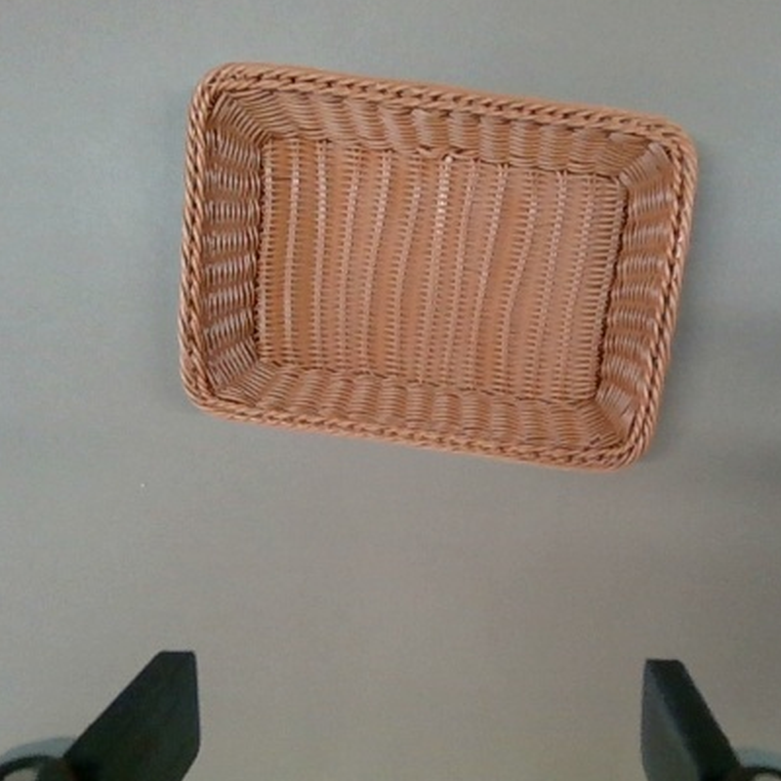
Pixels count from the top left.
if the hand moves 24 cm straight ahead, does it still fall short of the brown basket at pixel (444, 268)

Yes.

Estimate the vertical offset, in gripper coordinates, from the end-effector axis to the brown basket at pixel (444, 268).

Up 13.5 cm.

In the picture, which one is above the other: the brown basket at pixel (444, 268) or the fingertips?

The brown basket at pixel (444, 268).

